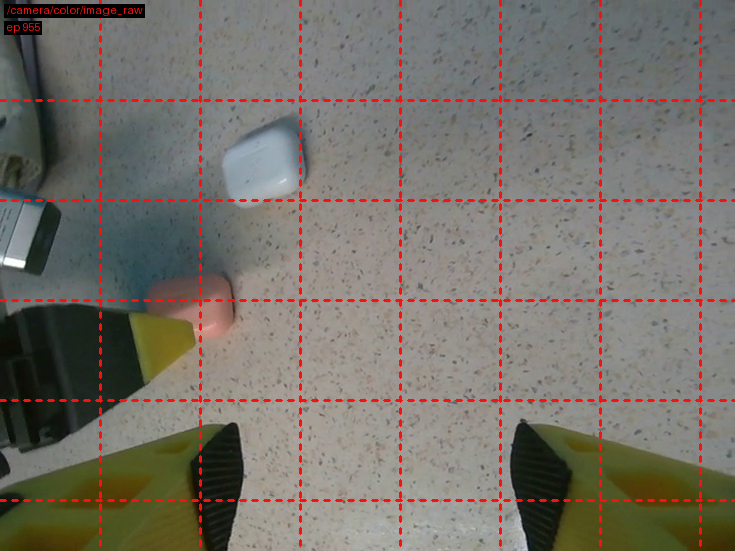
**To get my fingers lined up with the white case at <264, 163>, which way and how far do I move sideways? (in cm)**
left: 6.9

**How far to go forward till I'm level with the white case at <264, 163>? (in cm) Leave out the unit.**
22.2

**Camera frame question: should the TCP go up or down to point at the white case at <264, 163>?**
up

